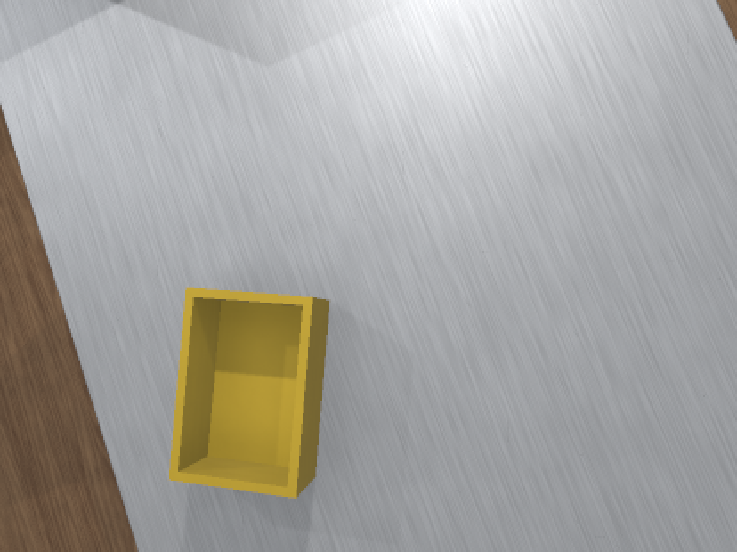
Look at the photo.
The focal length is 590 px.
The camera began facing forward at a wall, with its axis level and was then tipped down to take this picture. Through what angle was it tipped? Approx. 81 degrees
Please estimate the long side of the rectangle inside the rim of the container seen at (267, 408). Approx. 13 cm
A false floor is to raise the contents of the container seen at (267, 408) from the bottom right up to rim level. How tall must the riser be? Approx. 5 cm
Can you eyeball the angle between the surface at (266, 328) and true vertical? Approx. 90 degrees
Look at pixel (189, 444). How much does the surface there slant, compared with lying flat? Approx. 89 degrees
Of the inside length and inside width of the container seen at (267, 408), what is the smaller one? Approx. 8 cm
